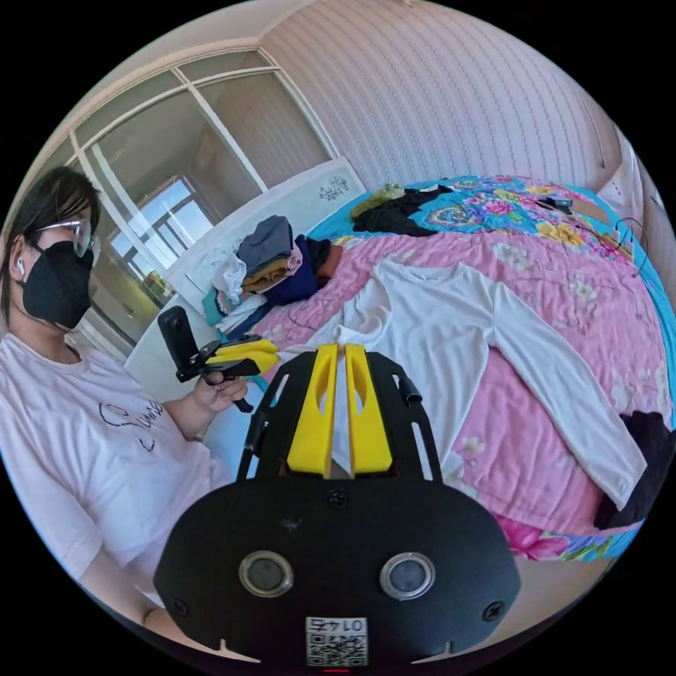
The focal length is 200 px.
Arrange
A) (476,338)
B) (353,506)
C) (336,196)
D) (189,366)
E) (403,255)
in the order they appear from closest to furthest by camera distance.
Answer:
(353,506) → (189,366) → (476,338) → (403,255) → (336,196)

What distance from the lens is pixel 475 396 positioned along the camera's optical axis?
28.5 centimetres

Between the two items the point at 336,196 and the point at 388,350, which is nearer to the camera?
the point at 388,350

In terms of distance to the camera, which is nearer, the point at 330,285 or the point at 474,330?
the point at 474,330

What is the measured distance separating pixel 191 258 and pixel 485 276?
1.362 m

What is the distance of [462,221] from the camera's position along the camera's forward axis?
0.623 metres

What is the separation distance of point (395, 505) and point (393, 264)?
639 millimetres

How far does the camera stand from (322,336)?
0.558 m

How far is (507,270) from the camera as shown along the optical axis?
388mm

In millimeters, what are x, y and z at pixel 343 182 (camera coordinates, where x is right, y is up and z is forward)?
(45, 1395, 1360)

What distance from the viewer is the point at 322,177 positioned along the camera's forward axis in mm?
1244

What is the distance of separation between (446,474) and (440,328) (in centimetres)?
29.3

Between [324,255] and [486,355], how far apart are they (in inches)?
26.92

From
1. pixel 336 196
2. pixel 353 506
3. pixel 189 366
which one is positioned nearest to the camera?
pixel 353 506

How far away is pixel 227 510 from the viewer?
0.038 m

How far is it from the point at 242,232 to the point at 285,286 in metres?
0.725

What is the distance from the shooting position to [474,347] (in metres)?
0.328

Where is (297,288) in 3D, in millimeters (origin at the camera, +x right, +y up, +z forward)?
(-149, 208, 693)

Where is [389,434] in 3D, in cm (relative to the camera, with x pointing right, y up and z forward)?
(1.9, -3.3, 6.8)

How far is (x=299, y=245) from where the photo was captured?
715 millimetres

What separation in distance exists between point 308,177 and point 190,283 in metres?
1.139

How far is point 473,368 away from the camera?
0.309 meters

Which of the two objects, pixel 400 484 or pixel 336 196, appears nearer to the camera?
pixel 400 484
